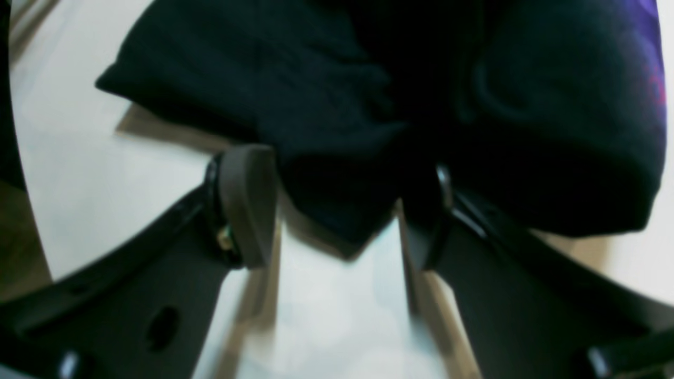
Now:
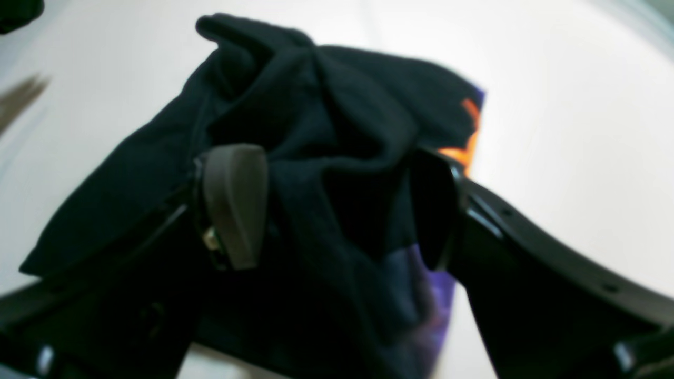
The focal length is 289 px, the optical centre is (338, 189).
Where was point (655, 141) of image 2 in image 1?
out of view
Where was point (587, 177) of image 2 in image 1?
out of view
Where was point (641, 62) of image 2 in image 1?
out of view
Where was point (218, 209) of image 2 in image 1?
on the gripper
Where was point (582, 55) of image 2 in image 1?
out of view
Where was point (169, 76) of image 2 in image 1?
out of view
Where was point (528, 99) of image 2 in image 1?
out of view
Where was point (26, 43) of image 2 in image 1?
out of view
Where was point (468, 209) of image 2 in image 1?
on the gripper
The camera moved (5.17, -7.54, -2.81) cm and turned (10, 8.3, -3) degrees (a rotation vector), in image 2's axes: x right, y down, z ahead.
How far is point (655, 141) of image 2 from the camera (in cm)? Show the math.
Match in image 1: out of view, so can't triangulate
Estimated depth ~ 23.0 cm
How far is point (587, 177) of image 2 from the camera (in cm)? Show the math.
Match in image 1: out of view, so can't triangulate
Estimated depth ~ 21.3 cm
